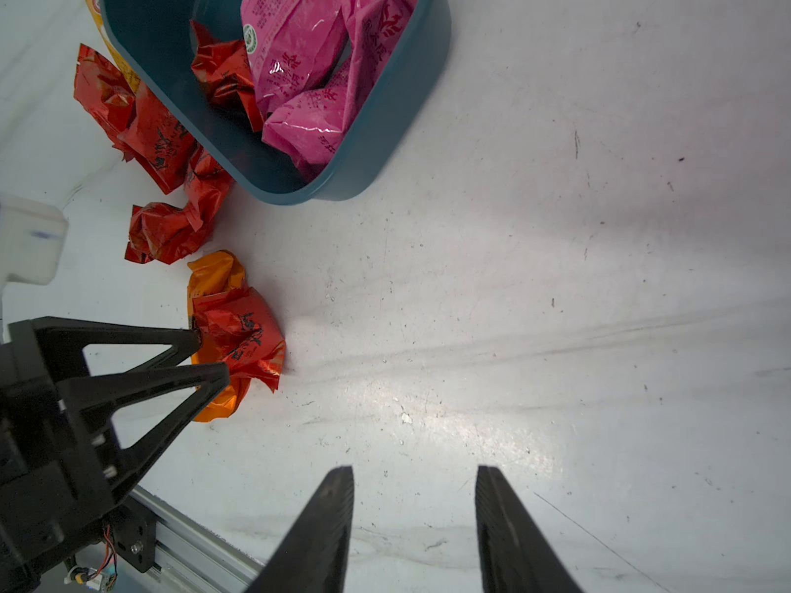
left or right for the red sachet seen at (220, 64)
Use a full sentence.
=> The lateral correction needed for the red sachet seen at (220, 64) is to the left.
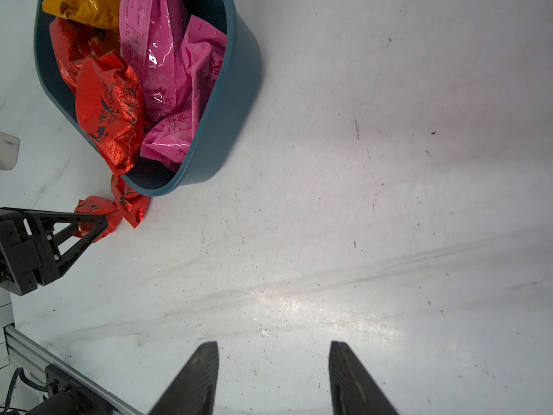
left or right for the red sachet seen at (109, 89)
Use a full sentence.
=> The lateral correction needed for the red sachet seen at (109, 89) is to the left.
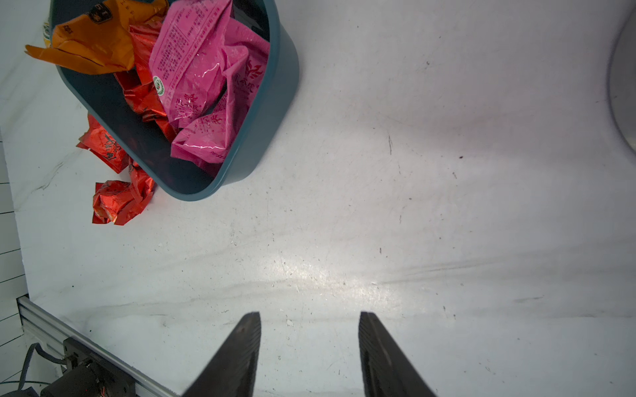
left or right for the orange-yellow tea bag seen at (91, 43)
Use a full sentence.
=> The lateral correction needed for the orange-yellow tea bag is to the left.
